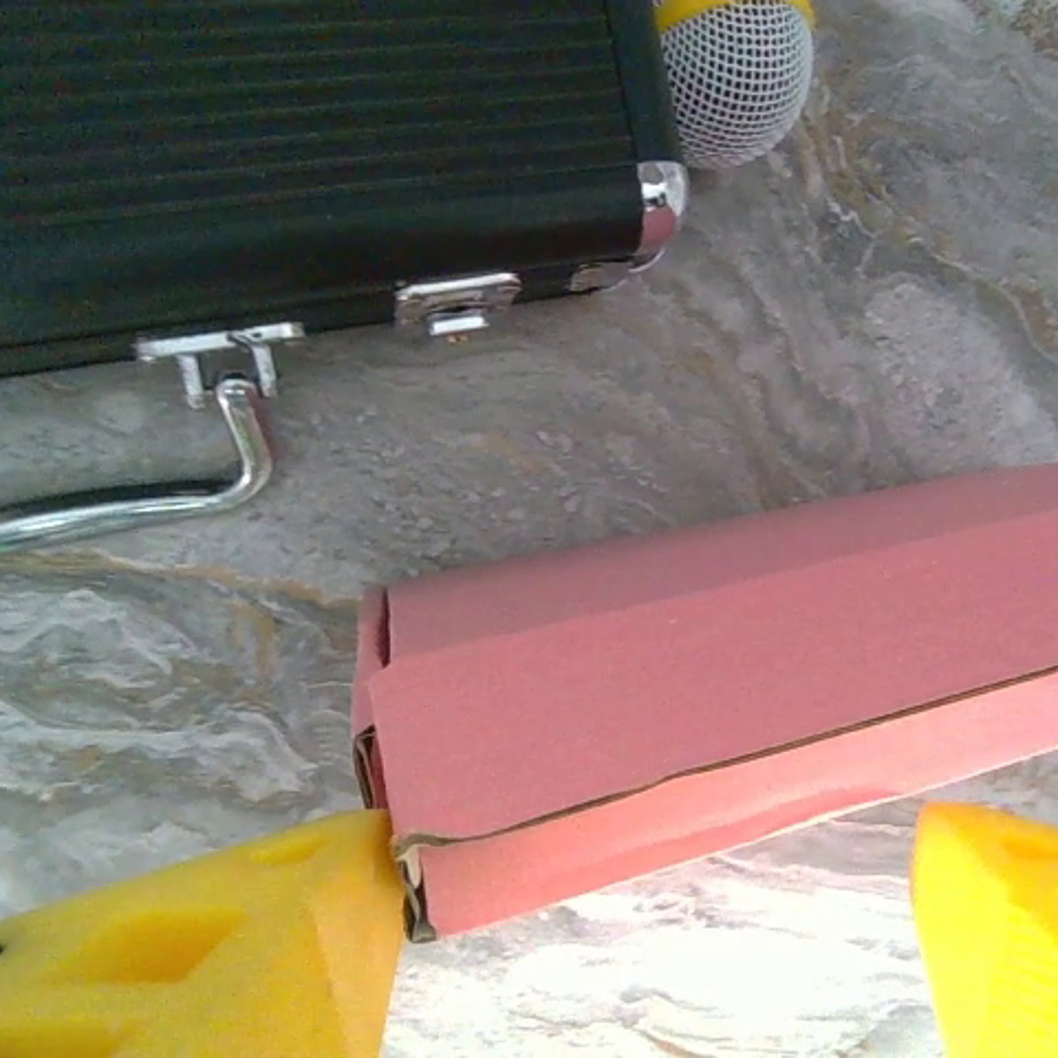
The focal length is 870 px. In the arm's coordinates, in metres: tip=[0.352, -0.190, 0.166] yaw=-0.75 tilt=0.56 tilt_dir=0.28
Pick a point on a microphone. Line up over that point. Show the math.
Microphone: at (737, 56)
Where the gripper would land: (484, 673)
Offset right in the picture: about 0.051 m
Offset up in the picture: about 0.149 m
Picture right, in the arm's axes = (cos(yaw), sin(yaw)) = (cos(-0.75), sin(-0.75)) = (0.732, -0.682)
Picture up, in the arm's axes = (-sin(yaw), cos(yaw)) = (0.682, 0.732)
Move = offset right * picture right + offset up * picture up = 0.051 * (0.732, -0.682) + 0.149 * (0.682, 0.732) = (0.139, 0.074) m
Target = tip + move = (0.352, -0.190) + (0.139, 0.074) = (0.491, -0.116) m
Distance to move = sqrt(0.139^2 + 0.074^2) = 0.157 m
Lined up to begin with (within 0.02 m)? 0.157 >= 0.02, so no
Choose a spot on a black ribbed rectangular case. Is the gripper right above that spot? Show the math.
Black ribbed rectangular case: at (164, 166)
Where the gripper would land: (484, 673)
Offset right in the picture: about -0.066 m
Offset up in the picture: about 0.102 m
Picture right, in the arm's axes = (cos(yaw), sin(yaw)) = (cos(-0.75), sin(-0.75)) = (0.732, -0.682)
Picture up, in the arm's axes = (-sin(yaw), cos(yaw)) = (0.682, 0.732)
Move = offset right * picture right + offset up * picture up = -0.066 * (0.732, -0.682) + 0.102 * (0.682, 0.732) = (0.021, 0.120) m
Target = tip + move = (0.352, -0.190) + (0.021, 0.120) = (0.373, -0.070) m
Distance to move = sqrt(0.021^2 + 0.120^2) = 0.122 m
Lined up (within 0.02 m)? 0.122 >= 0.02, so no
